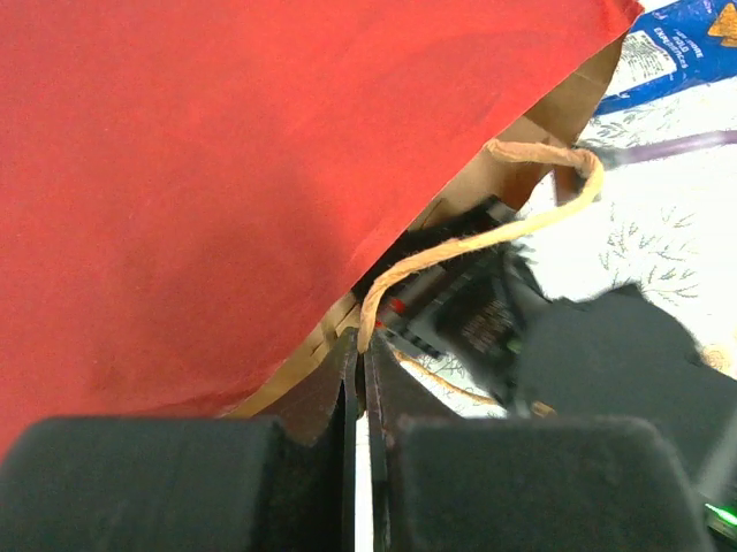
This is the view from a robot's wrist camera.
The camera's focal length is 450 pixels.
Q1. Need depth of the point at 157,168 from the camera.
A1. 16.0 cm

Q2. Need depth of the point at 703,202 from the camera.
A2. 36.7 cm

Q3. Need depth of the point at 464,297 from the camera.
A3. 23.3 cm

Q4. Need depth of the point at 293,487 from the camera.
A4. 4.5 cm

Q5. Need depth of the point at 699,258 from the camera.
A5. 36.0 cm

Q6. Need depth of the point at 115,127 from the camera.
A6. 15.8 cm

